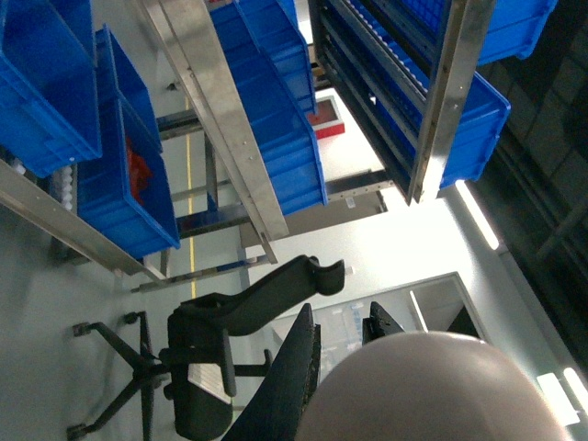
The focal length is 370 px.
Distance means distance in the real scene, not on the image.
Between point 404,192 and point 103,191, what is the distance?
3.358ft

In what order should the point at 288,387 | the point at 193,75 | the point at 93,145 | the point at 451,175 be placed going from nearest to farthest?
the point at 288,387
the point at 193,75
the point at 93,145
the point at 451,175

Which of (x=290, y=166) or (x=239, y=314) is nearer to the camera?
(x=290, y=166)

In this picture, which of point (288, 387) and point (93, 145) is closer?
point (288, 387)

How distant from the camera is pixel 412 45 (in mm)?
1017

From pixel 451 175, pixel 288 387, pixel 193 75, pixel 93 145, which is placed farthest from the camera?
pixel 451 175

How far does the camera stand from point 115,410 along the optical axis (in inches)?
55.27

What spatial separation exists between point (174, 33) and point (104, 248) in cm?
78.2

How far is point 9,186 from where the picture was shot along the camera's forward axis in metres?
0.881

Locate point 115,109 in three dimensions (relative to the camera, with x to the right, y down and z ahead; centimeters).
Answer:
(-63.1, -40.0, 122.7)

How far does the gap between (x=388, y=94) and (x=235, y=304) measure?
3.199ft

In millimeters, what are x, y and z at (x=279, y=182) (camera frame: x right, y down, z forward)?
(-74, -143, 1130)

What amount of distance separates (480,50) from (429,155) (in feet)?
1.151

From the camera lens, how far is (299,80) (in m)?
1.432

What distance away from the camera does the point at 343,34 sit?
152.3 centimetres

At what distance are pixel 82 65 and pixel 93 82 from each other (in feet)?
0.288

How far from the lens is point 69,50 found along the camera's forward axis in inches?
43.07

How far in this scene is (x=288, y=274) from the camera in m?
1.573

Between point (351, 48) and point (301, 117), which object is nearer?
point (301, 117)

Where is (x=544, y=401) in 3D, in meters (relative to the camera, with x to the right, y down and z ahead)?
(0.042, 0.030, 0.064)

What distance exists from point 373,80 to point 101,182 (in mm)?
999

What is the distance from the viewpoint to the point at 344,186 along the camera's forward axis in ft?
4.737

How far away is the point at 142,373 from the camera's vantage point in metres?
1.501
